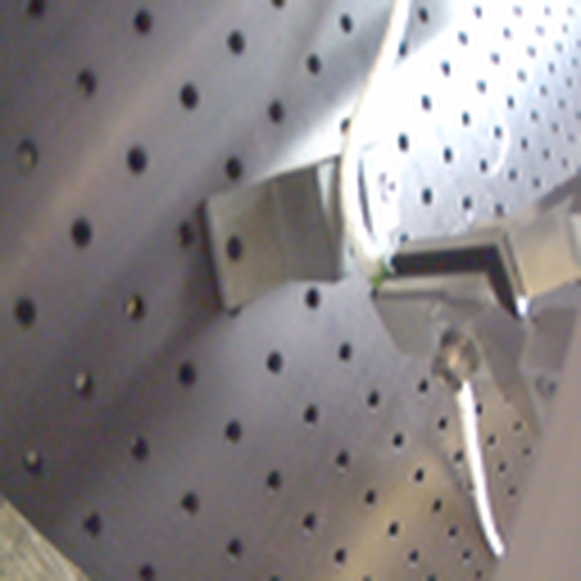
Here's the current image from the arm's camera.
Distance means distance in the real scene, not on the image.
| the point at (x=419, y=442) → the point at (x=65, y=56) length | 20.0cm. |
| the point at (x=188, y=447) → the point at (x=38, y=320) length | 6.0cm. |
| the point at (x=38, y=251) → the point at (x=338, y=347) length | 11.8cm. |
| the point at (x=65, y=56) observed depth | 12.6cm. |
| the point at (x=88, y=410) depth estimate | 13.7cm. |
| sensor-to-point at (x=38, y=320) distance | 12.7cm. |
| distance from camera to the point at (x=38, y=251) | 12.6cm. |
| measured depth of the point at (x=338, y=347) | 19.4cm. |
